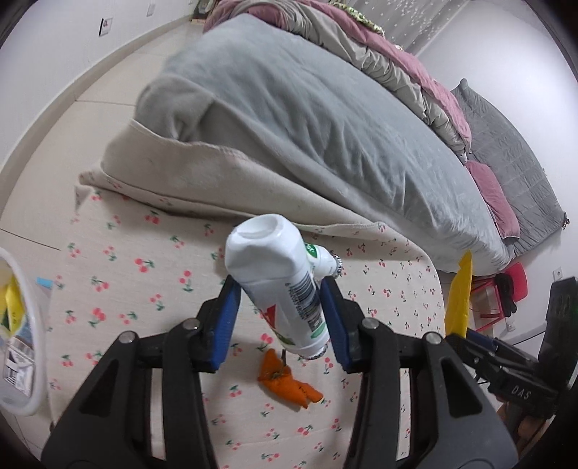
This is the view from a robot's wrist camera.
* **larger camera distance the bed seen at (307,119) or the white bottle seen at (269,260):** The bed
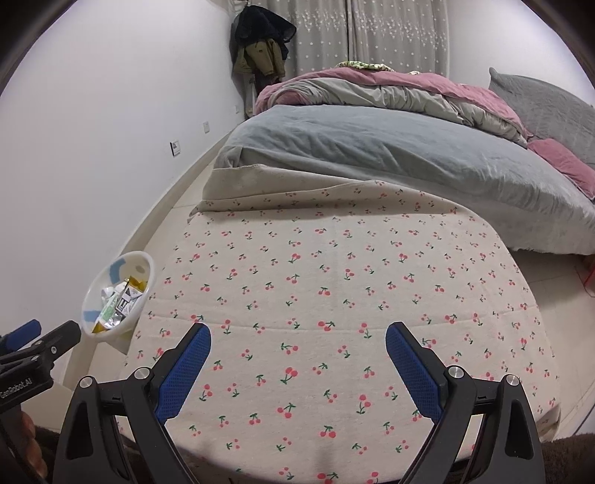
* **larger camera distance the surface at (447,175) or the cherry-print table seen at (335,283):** The surface at (447,175)
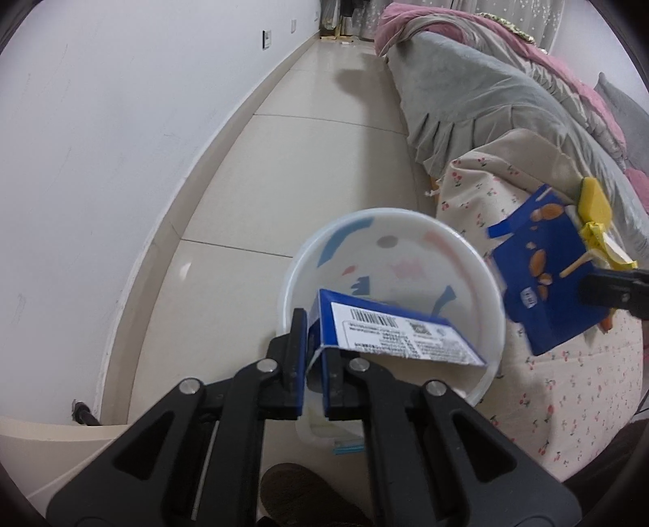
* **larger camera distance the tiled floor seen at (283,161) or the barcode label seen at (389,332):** The tiled floor
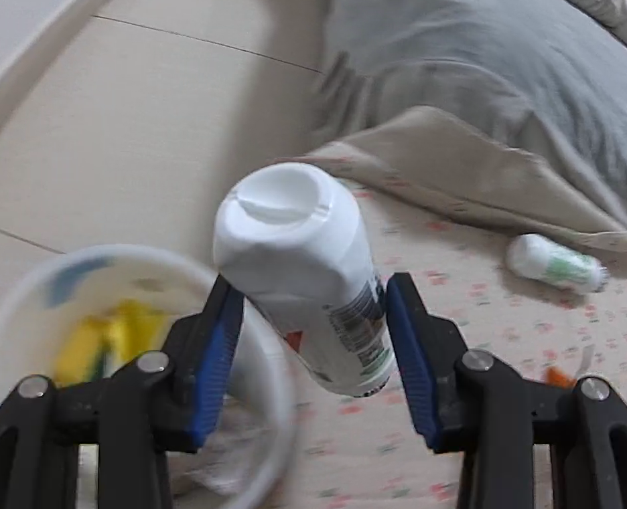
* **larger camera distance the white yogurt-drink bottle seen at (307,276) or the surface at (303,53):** The surface at (303,53)
